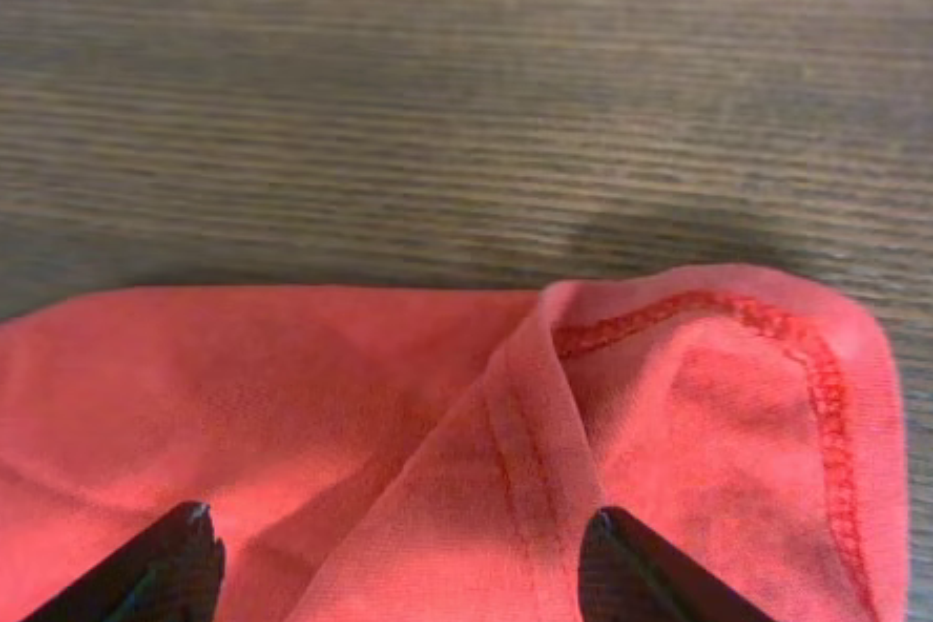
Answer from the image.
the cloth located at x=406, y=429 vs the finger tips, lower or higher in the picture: higher
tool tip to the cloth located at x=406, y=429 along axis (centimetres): 3.3
